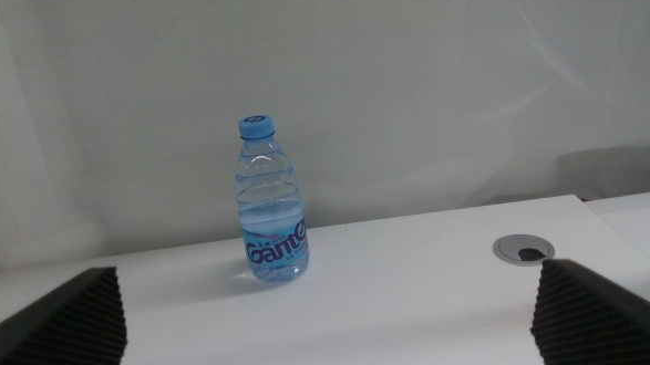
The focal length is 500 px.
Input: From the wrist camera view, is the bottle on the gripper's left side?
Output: yes
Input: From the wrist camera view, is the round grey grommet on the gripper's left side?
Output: no
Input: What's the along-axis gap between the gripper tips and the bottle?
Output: 0.340 m
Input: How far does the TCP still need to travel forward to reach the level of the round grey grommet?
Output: 0.347 m
